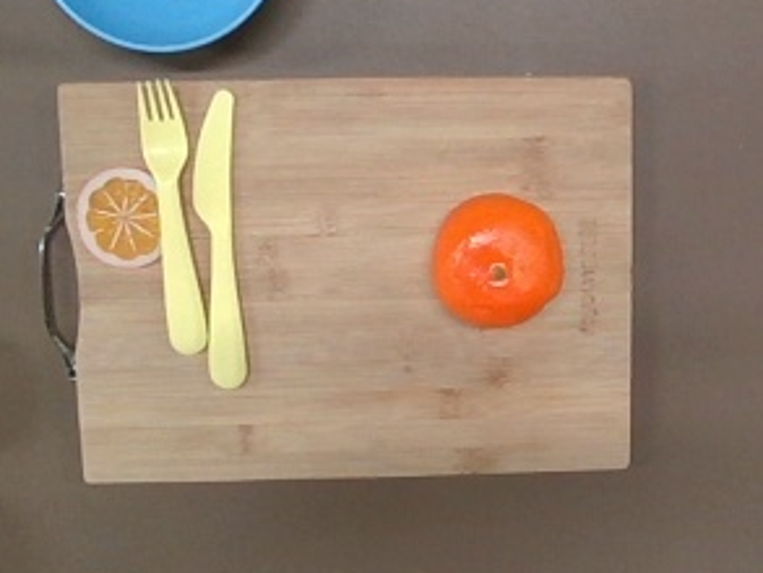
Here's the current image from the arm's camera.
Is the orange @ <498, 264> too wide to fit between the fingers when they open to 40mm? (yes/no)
Yes.
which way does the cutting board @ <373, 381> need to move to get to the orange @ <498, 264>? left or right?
right
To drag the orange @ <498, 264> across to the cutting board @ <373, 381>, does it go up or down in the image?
down
